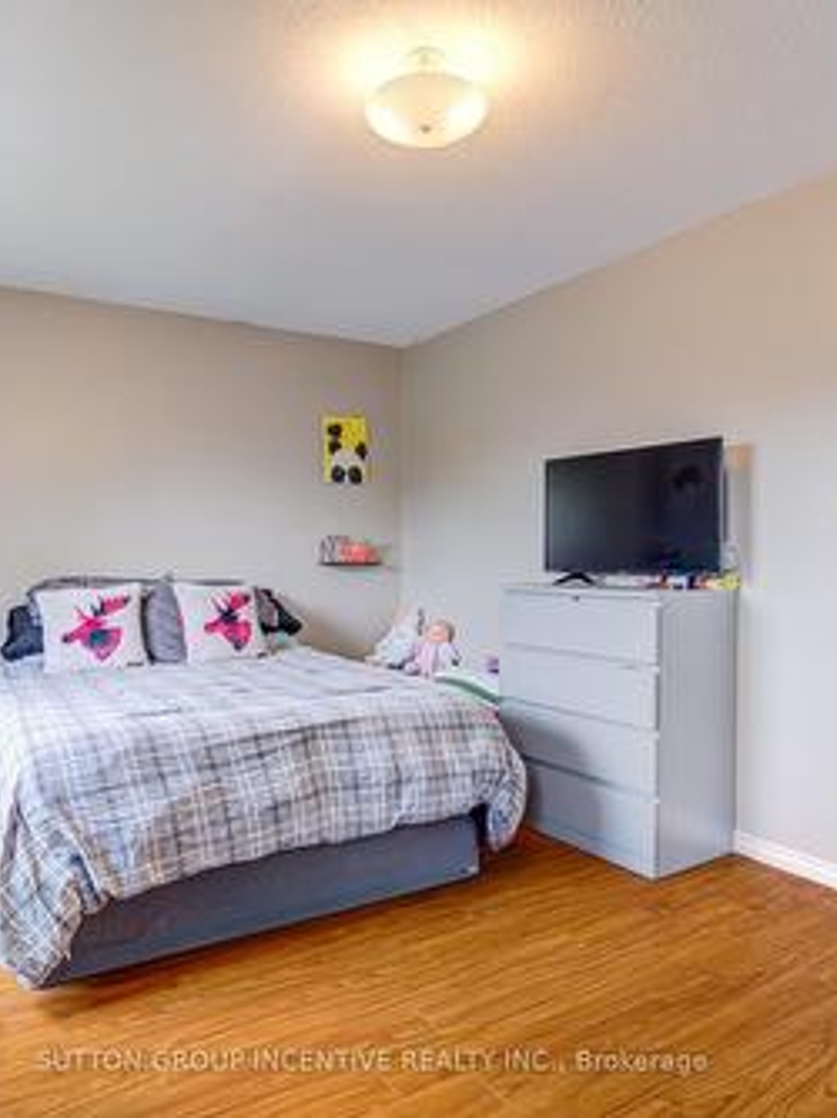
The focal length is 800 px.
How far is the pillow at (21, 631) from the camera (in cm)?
355.1
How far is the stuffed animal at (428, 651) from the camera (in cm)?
402.0
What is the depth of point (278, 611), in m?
4.098
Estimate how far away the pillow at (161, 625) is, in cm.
369.8
